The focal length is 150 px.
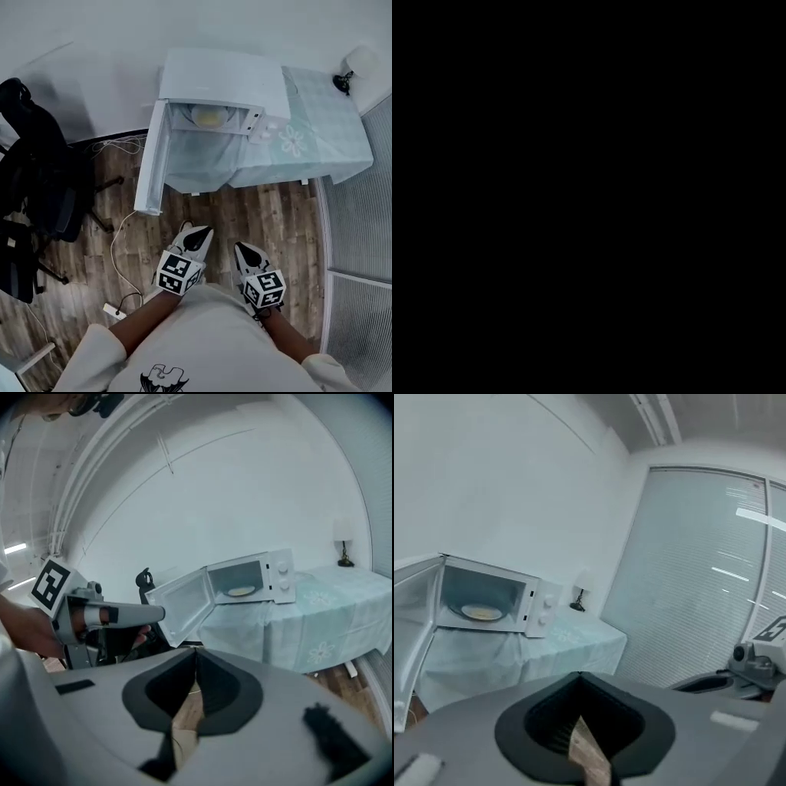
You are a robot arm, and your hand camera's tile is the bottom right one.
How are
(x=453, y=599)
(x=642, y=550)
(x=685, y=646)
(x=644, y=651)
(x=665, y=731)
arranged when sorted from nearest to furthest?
1. (x=665, y=731)
2. (x=453, y=599)
3. (x=685, y=646)
4. (x=644, y=651)
5. (x=642, y=550)

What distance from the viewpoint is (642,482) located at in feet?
4.23

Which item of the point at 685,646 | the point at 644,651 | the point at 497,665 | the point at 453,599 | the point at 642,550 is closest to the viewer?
the point at 497,665

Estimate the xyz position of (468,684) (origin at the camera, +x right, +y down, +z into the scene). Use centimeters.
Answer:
(-32.3, 24.7, 27.7)

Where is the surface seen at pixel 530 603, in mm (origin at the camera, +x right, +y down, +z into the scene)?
(-223, 48, 531)

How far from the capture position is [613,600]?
1.28m

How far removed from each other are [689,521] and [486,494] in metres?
1.39

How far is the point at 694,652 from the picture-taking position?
0.84 metres

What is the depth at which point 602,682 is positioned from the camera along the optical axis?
0.09 meters

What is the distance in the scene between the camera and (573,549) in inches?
48.09

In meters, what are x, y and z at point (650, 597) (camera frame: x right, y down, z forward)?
(0.465, 0.052, 1.100)

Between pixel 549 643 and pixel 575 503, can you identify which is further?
pixel 575 503

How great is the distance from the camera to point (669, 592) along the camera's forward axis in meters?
1.02

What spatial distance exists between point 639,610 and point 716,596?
56.0cm

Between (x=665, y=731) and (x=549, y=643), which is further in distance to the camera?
(x=549, y=643)

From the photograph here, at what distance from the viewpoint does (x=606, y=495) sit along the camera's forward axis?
1312 mm

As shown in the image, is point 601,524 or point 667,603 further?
point 601,524

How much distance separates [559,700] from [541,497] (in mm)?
1100

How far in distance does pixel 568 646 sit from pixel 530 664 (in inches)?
8.28

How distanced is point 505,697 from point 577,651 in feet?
2.08

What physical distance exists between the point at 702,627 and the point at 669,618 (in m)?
0.24

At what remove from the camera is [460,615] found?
15.70 inches

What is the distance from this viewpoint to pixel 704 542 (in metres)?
0.93
